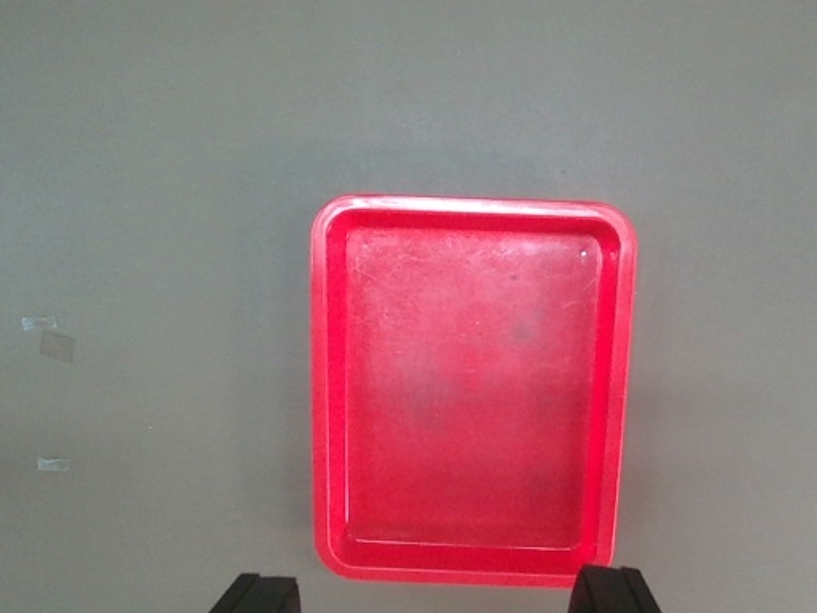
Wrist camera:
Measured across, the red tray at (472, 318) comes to 26.3cm.
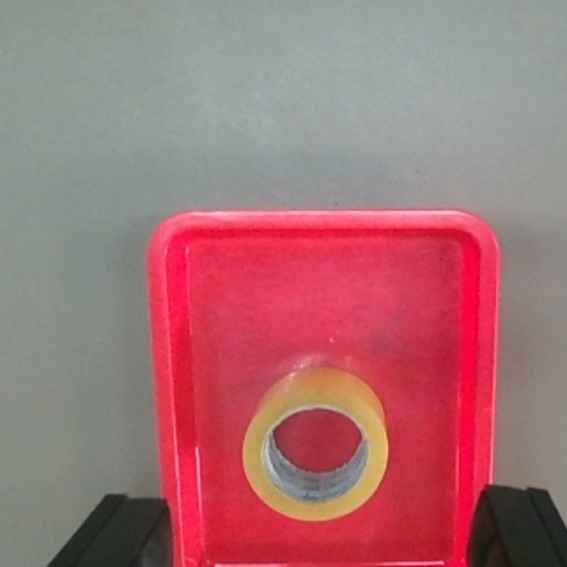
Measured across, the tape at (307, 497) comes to 10.8cm.
